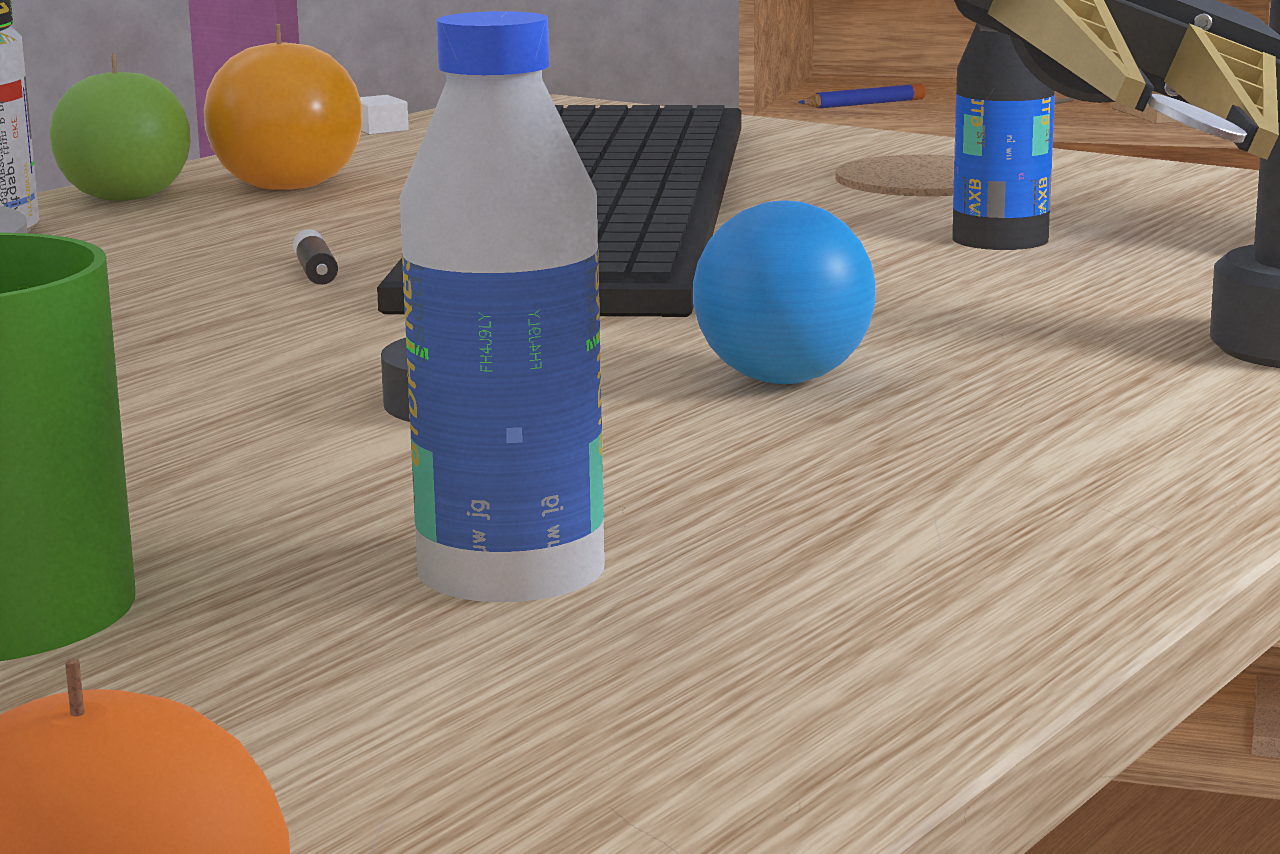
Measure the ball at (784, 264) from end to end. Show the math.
Actual size ≈ 6.5 cm
Edge pixels: (784, 201), (784, 383)
Size in the image = 383 − 201 = 182 px
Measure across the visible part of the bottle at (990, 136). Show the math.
Actual size ≈ 4.4 cm
Edge pixels: (955, 135), (1052, 138)
Size in the image = √((1052 − 955)² + (138 − 135)²) = 97 px
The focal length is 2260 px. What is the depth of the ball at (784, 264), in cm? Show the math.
Depth = focal length × actual size / size in the image = 2260 × 6.5 / 182 = 80.7 cm
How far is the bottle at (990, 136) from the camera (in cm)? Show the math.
Depth = focal length × actual size / size in the image = 2260 × 4.4 / 97 = 102.5 cm
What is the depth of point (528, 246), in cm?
60.1
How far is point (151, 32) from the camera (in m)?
3.489
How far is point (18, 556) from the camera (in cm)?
59.0
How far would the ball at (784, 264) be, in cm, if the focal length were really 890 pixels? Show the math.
Depth = focal length × actual size / size in the image = 890 × 6.5 / 182 = 31.8 cm
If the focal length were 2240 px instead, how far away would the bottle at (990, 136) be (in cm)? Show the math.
Depth = focal length × actual size / size in the image = 2240 × 4.4 / 97 = 101.6 cm
